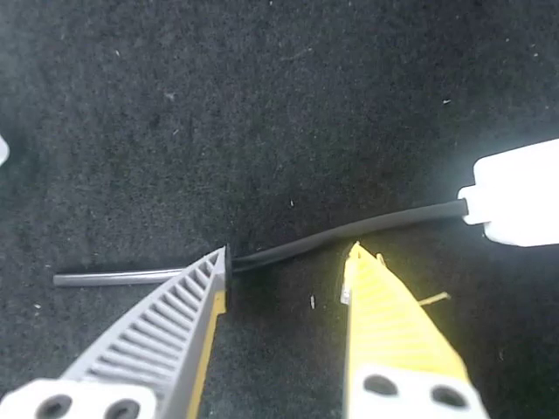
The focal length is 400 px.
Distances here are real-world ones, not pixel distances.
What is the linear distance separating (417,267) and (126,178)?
4.03 inches

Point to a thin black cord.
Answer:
[350,235]

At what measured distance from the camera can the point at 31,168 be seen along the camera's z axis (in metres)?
0.135

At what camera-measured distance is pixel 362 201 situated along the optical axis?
5.28 inches

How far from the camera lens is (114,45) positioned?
13.6 centimetres

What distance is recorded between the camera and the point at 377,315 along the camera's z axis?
9.1cm

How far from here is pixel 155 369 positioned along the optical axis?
76mm

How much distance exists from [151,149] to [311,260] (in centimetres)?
6.6

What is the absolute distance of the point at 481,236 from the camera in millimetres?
133

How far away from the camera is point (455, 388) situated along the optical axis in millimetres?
71

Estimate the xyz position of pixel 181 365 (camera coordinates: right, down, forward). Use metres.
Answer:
(-0.017, 0.032, 0.078)

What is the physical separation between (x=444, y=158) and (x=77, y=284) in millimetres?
130

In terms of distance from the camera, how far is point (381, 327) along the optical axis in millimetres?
87

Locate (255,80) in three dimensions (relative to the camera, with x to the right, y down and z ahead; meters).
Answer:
(-0.005, -0.042, 0.135)

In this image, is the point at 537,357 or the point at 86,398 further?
the point at 537,357

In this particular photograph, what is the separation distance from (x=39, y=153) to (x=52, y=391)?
0.094 m

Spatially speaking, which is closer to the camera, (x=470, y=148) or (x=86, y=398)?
(x=86, y=398)
